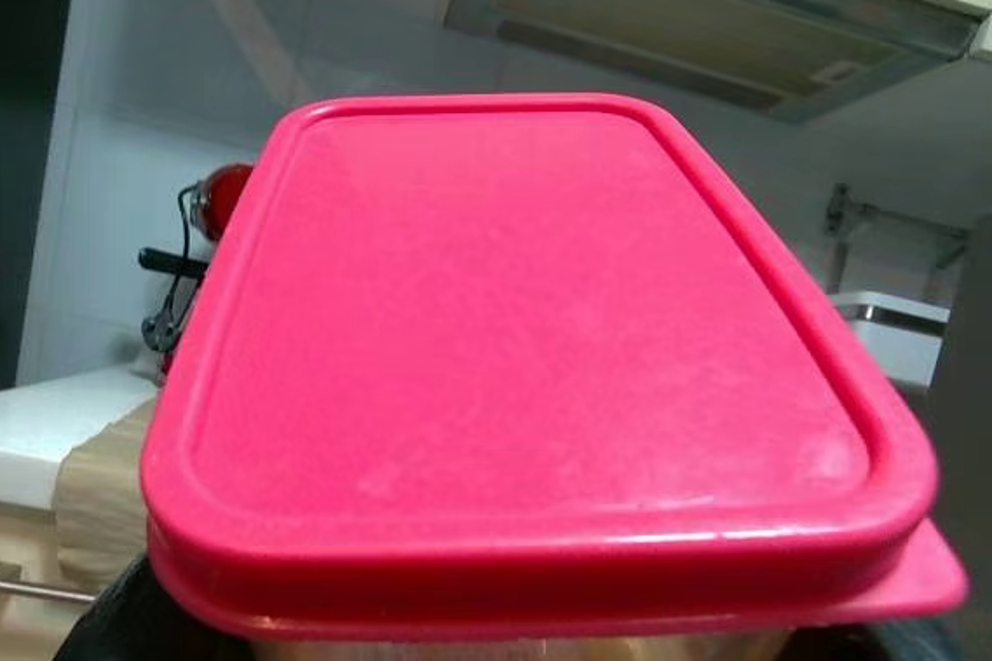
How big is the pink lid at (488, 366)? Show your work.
True size: about 5.9 cm
Endpoints: (172, 376), (867, 356)
Size in pixels = sqrt((867 - 172)^2 + (376 - 356)^2) = 695 px
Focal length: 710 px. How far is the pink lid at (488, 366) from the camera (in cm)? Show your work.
Depth = focal length * true size / size in pixels = 710 * 5.9 / 695 = 6.0 cm
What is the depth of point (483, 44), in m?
0.938
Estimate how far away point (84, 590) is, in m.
0.446
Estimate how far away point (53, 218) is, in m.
0.917
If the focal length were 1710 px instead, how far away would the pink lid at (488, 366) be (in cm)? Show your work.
Depth = focal length * true size / size in pixels = 1710 * 5.9 / 695 = 14.5 cm
